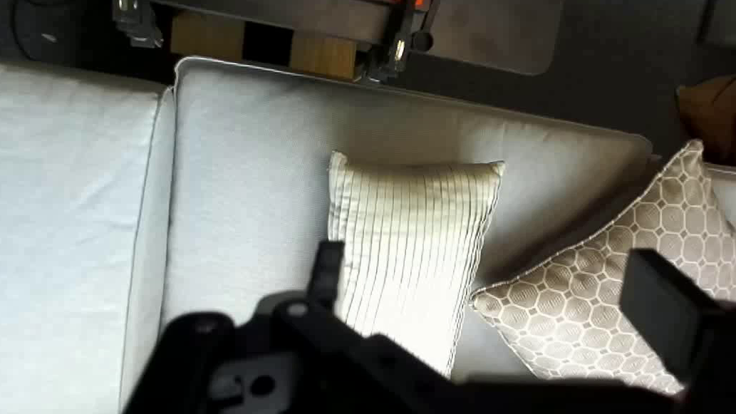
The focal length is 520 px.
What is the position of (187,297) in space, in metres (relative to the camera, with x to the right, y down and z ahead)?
(-0.292, 0.147, 0.847)

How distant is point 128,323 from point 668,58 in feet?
5.06

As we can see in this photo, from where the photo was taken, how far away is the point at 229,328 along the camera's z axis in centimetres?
10.9

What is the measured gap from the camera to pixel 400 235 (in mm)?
772

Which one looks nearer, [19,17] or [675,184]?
[675,184]

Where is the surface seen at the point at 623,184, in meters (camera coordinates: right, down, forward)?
(0.497, -0.043, 1.013)

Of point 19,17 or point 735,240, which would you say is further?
point 19,17

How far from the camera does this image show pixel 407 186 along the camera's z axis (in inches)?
31.04

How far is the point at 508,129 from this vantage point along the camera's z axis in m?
0.93

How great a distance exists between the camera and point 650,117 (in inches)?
59.86

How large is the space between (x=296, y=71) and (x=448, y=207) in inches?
13.27

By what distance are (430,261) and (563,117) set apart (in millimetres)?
883

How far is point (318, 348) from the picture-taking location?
0.10 meters

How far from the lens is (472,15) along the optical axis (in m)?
0.88

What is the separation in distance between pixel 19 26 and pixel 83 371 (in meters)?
0.84

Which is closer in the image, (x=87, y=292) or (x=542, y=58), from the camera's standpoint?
(x=87, y=292)

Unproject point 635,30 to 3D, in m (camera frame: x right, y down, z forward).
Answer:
(0.754, -0.496, 1.469)

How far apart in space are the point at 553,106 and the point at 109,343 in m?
1.23

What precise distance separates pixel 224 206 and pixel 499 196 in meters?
0.48

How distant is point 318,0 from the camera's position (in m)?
0.82

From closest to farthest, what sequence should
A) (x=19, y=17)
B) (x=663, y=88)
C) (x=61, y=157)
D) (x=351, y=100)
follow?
(x=61, y=157)
(x=351, y=100)
(x=19, y=17)
(x=663, y=88)

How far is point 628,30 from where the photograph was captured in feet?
4.80

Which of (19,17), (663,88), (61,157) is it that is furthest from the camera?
(663,88)
